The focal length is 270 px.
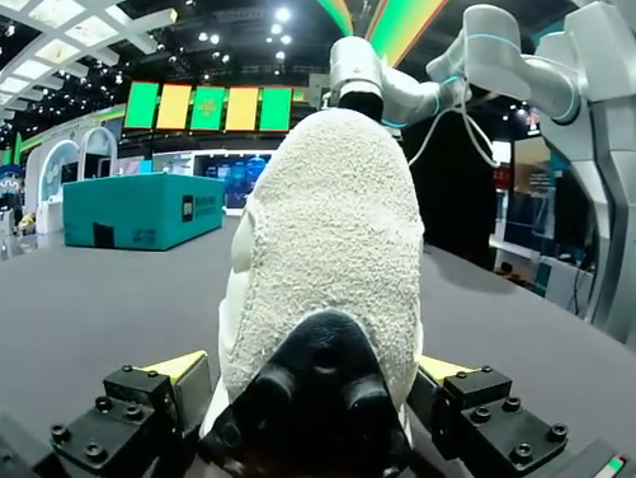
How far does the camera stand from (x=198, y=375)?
9.2cm

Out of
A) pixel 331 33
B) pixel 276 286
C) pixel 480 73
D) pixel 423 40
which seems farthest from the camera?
pixel 331 33

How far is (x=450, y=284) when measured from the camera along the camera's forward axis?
0.36 meters

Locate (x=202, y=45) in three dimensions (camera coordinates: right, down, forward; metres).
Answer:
(-2.701, -4.682, 4.731)

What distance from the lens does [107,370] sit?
0.11 metres

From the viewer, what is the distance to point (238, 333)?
66mm

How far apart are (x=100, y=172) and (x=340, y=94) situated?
273.43 inches

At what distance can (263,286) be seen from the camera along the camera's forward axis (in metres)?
0.06

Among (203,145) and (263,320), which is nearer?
(263,320)

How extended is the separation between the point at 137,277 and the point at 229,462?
0.30 metres

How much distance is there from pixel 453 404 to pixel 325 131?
87 millimetres

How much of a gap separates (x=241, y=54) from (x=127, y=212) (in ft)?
21.32

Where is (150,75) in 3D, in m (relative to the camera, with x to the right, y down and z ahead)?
(-4.072, -4.129, 4.757)

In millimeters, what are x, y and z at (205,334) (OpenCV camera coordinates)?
(-86, 72, 182)

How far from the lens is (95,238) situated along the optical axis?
1.342 feet

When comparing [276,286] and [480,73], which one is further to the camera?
[480,73]

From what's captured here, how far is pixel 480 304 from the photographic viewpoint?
278mm

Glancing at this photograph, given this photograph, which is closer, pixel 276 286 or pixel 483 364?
pixel 276 286

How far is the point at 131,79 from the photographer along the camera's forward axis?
4678 mm

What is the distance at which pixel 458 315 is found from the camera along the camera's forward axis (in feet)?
0.80

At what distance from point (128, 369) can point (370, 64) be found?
1.790 feet

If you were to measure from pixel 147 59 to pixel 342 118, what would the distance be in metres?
7.66

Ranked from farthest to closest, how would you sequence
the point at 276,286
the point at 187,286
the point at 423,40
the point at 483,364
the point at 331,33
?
the point at 331,33, the point at 423,40, the point at 187,286, the point at 483,364, the point at 276,286
